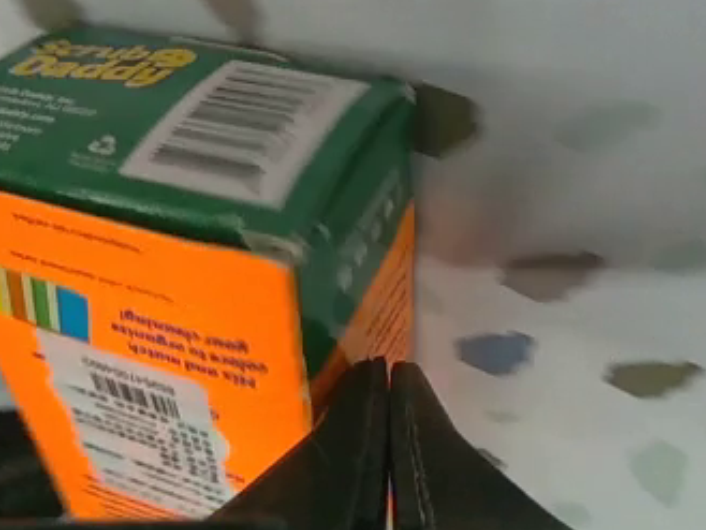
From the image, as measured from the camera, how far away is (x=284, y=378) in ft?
0.411

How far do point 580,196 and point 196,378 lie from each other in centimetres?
7.1

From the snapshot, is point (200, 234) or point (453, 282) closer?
point (200, 234)

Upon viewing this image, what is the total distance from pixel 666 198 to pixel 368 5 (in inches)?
2.30

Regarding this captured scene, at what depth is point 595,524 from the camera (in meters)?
0.202

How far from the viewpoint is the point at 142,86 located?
139 millimetres

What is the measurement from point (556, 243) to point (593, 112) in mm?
28

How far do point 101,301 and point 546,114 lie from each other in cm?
7.6

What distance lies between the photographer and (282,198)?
0.378ft

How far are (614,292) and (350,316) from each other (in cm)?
5.3

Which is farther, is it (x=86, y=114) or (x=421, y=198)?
(x=421, y=198)

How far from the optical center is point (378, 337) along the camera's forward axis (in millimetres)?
153

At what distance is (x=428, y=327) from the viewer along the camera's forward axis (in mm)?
180

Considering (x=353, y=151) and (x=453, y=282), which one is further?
(x=453, y=282)

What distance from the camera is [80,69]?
0.475 ft

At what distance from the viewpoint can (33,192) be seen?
0.402ft

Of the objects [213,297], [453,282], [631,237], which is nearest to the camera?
[213,297]

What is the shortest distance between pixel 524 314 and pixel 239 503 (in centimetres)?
9.6

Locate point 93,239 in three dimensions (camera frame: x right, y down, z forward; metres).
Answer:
(-0.037, -0.004, 0.123)

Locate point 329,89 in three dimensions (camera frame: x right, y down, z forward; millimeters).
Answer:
(-4, -28, 136)

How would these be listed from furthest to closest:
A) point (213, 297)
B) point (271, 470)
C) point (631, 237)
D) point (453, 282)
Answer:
point (453, 282) → point (631, 237) → point (213, 297) → point (271, 470)

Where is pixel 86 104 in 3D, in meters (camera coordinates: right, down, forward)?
(-0.042, -0.025, 0.136)

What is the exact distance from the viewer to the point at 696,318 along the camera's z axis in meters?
0.151
